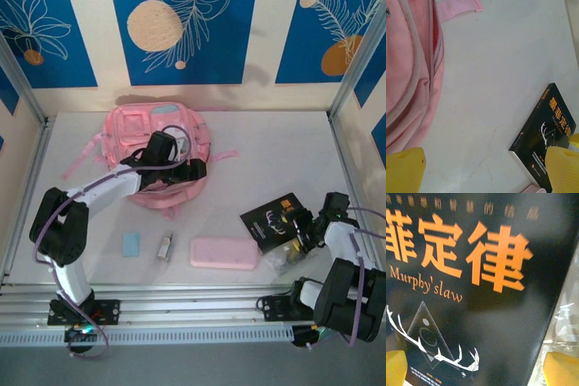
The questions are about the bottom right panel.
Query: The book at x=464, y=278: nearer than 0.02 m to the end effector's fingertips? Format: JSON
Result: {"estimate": false}
